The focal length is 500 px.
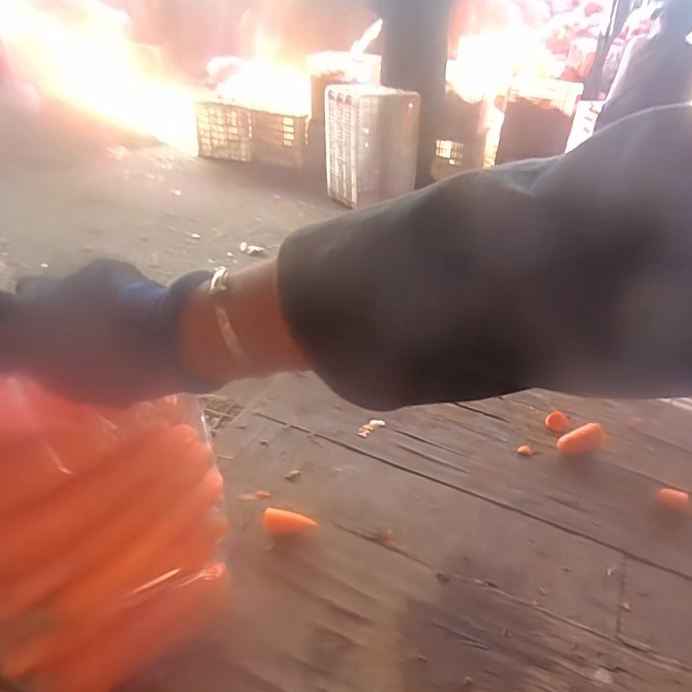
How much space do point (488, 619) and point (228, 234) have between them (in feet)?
6.600

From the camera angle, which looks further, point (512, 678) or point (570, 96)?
point (570, 96)

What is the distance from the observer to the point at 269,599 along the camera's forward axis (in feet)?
1.815

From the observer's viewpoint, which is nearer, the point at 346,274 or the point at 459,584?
the point at 346,274

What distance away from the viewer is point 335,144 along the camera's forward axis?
8.367 ft

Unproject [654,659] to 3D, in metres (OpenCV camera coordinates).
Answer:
(0.335, 0.340, 0.474)

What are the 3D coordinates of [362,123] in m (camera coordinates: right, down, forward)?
(0.097, -1.060, 2.570)

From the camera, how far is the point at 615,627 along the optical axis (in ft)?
1.666

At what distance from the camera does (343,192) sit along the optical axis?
8.663ft

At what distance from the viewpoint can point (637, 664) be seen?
471 millimetres

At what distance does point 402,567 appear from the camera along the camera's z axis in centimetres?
58.2

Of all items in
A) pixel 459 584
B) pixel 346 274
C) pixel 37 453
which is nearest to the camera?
pixel 346 274

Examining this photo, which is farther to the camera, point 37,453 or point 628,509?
point 628,509

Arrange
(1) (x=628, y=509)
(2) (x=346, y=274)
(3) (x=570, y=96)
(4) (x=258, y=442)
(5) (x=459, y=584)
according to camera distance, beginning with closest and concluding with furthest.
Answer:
1. (2) (x=346, y=274)
2. (5) (x=459, y=584)
3. (1) (x=628, y=509)
4. (4) (x=258, y=442)
5. (3) (x=570, y=96)

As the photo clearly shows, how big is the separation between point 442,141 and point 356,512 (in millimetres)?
2508

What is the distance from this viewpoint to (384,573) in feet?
1.891

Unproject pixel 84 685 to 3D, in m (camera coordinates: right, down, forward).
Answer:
(-0.222, 0.292, 0.424)

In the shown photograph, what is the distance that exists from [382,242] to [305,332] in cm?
5.9

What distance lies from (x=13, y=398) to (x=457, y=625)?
468 millimetres

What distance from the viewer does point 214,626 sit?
523 mm

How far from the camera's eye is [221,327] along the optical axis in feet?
0.885

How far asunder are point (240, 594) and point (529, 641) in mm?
328

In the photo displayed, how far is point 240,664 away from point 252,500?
217 mm
